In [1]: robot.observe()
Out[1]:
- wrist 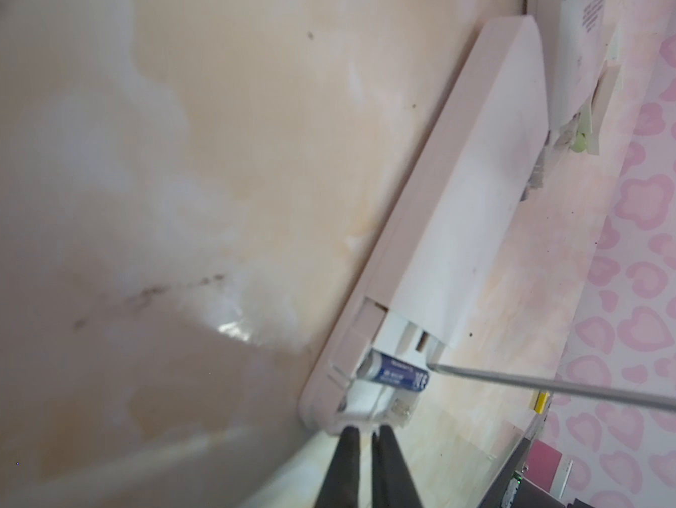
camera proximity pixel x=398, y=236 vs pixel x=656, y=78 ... pixel x=398, y=236
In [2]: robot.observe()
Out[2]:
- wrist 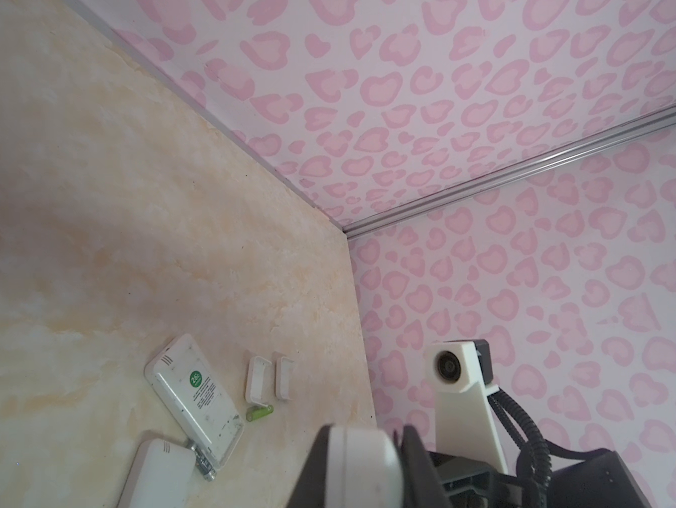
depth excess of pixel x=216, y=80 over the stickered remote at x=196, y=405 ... 6.4 in
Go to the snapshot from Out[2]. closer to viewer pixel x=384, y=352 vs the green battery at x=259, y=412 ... the green battery at x=259, y=412
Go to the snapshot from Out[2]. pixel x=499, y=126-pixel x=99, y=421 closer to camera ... pixel x=99, y=421
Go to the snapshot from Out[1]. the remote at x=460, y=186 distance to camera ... 3.7 in
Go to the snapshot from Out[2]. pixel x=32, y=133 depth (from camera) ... 11.7 in
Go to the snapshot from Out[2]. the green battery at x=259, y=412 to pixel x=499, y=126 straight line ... 26.5 in
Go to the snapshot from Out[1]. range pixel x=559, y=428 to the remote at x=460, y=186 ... 30.1 in
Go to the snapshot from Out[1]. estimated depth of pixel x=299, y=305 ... 3.2 in
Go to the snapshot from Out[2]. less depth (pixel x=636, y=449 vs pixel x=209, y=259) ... pixel x=209, y=259
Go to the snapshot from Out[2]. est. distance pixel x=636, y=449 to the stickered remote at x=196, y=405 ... 32.5 in
